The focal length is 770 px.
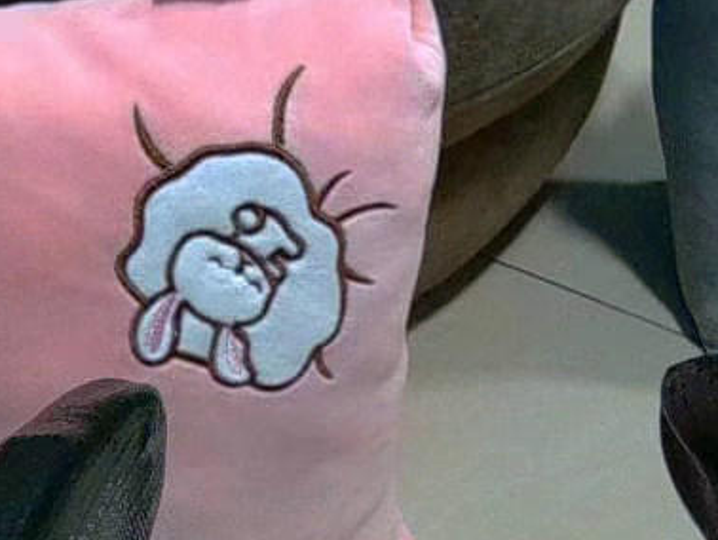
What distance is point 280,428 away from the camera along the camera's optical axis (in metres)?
0.270

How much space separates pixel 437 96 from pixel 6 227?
0.137 metres

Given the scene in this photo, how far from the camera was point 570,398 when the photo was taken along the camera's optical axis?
540 mm

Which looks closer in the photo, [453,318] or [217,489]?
[217,489]

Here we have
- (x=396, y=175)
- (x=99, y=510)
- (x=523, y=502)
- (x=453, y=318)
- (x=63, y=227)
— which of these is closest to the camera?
(x=99, y=510)

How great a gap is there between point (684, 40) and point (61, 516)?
0.469 m

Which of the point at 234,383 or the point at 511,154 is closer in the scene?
the point at 234,383

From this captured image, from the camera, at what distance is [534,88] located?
0.444 m

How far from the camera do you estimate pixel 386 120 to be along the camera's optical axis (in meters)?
0.240

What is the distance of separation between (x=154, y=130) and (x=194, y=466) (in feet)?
0.385

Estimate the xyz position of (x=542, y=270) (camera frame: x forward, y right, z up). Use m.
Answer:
(0.622, 0.146, -0.001)

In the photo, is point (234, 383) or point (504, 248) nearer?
point (234, 383)

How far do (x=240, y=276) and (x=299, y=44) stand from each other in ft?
0.231

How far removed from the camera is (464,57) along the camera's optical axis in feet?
1.217

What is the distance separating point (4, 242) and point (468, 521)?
356 mm

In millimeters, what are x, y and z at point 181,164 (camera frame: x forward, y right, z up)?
(216, -50, 29)

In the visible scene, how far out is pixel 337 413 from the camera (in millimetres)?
284

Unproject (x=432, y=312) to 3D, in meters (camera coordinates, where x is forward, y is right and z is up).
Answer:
(0.596, 0.055, -0.033)

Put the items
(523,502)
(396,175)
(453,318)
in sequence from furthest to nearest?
1. (453,318)
2. (523,502)
3. (396,175)

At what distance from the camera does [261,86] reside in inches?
8.75

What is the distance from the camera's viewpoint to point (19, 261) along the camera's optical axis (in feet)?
0.704

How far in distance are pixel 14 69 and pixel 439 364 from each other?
404 millimetres

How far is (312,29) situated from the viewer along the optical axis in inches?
9.16
